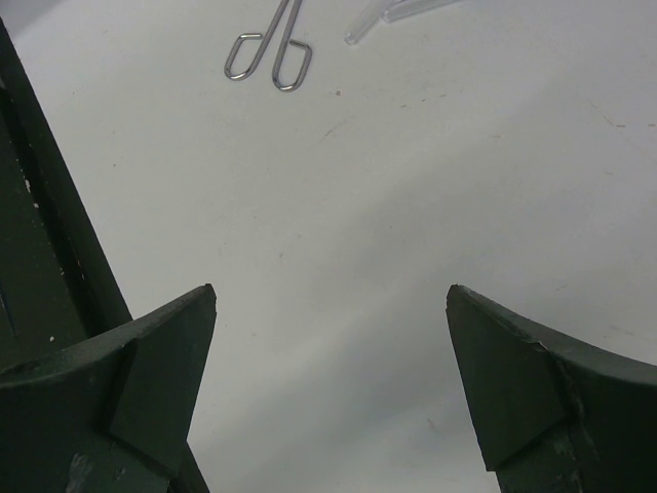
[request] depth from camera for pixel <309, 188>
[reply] Depth: 0.326m.
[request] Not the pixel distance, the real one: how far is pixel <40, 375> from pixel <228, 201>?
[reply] Estimated: 0.277m.
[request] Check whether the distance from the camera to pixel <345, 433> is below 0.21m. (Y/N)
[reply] N
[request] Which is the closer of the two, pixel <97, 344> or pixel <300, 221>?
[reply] Pixel <97, 344> is nearer the lens.
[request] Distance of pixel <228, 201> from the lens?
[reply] Estimated at 0.338m.
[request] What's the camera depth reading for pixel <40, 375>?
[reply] I'd estimate 0.071m.
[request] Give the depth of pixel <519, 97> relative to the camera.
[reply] 0.307m from the camera.
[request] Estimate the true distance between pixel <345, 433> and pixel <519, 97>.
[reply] Around 0.283m, point to point.
